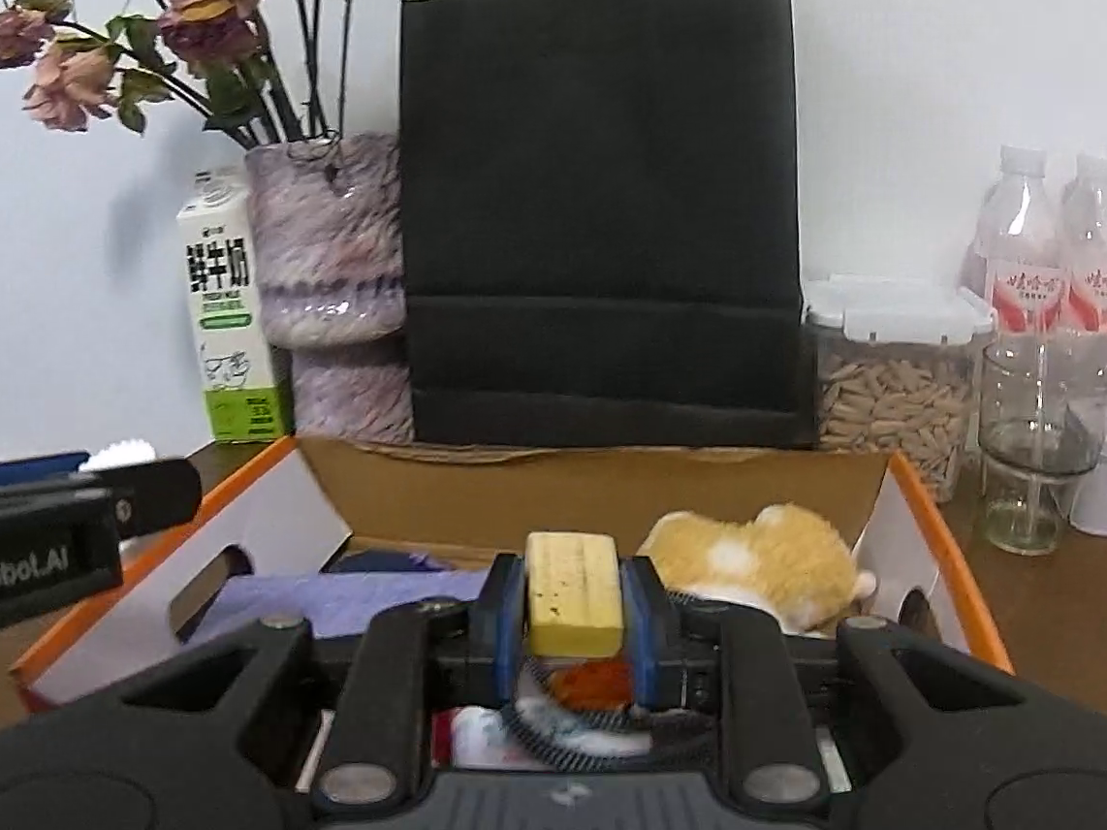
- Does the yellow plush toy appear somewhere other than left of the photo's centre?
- Yes.
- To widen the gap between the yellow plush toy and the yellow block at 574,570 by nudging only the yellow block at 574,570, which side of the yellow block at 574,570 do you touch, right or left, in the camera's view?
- Right.
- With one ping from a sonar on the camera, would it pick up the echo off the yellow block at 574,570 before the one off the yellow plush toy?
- Yes.
